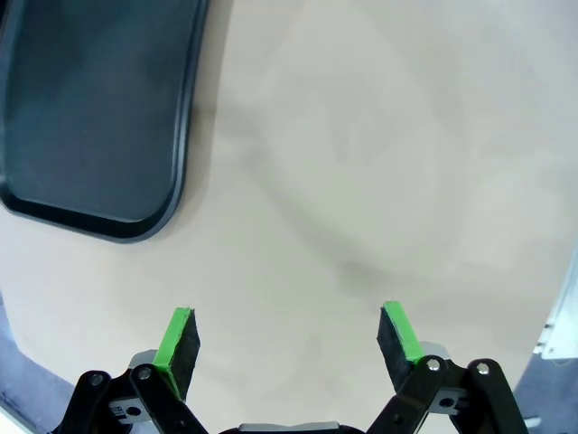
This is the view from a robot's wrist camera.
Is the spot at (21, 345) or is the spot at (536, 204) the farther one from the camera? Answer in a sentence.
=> For the spot at (21, 345) versus the spot at (536, 204), the deeper object is the spot at (21, 345).
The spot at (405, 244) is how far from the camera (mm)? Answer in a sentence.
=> The depth of the spot at (405, 244) is 216 millimetres.
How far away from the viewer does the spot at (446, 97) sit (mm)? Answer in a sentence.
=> The distance between the camera and the spot at (446, 97) comes out to 189 millimetres.
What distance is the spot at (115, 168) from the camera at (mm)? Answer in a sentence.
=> The range from the camera to the spot at (115, 168) is 235 millimetres.
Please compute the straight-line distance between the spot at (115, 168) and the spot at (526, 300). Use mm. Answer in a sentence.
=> The Euclidean distance from the spot at (115, 168) to the spot at (526, 300) measures 349 millimetres.
